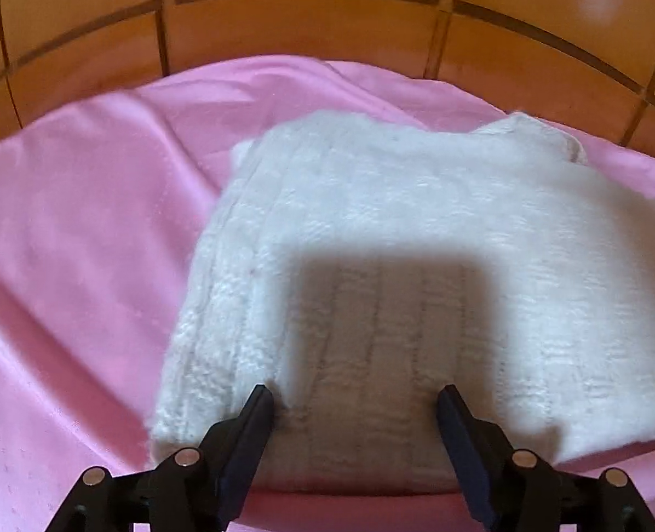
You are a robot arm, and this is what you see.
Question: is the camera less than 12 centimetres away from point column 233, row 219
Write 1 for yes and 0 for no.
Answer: 0

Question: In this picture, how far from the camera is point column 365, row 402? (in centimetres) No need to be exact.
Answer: 11 centimetres

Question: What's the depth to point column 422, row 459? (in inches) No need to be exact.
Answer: 4 inches

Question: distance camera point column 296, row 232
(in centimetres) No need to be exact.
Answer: 16 centimetres

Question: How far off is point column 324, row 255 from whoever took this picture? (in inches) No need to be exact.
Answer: 6 inches

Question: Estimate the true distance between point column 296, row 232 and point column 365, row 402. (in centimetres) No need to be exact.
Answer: 9 centimetres

